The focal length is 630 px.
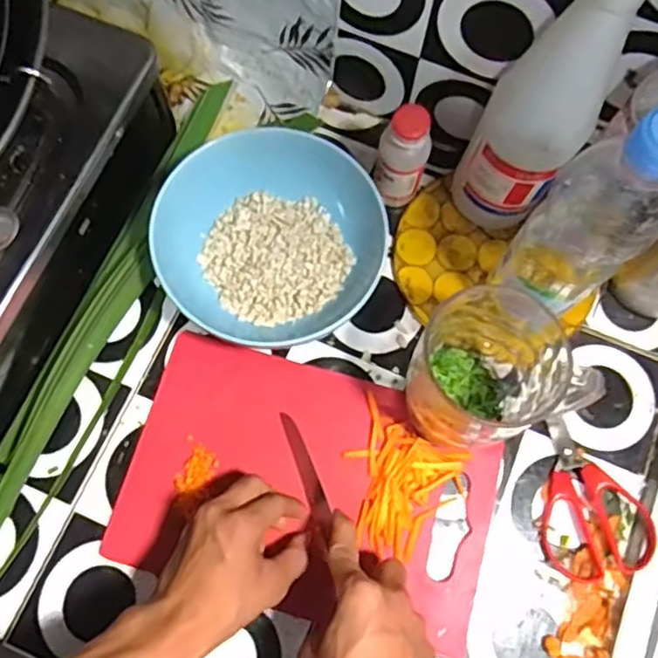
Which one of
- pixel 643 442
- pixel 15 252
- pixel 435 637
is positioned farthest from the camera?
pixel 643 442

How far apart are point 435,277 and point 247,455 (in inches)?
8.35

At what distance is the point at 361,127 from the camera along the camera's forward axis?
57.3cm

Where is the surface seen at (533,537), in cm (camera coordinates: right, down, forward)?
(15.6, 15.9, 48.4)

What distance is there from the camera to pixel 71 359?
486mm

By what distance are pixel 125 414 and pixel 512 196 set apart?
1.137 ft

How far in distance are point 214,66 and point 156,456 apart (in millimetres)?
350

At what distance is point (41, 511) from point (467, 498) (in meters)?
0.323

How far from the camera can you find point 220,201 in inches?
20.30

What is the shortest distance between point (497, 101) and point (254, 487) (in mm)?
316

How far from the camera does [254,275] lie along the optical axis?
0.505 meters

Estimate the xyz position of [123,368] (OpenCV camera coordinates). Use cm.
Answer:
(-16.5, 3.2, 51.1)

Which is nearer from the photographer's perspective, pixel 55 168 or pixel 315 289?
pixel 55 168

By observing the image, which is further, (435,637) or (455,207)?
(455,207)

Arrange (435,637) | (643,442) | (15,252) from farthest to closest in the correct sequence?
(643,442) > (435,637) > (15,252)

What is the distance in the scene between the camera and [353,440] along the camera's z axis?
1.617ft

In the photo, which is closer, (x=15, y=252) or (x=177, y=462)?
(x=15, y=252)

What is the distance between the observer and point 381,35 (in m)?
0.488

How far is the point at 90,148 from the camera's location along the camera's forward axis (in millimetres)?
437

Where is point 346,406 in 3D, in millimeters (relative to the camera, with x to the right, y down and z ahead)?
(13, 61, 503)

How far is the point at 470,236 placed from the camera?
1.779 ft

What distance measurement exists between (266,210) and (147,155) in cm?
10.5

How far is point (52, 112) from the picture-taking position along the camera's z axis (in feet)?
1.431
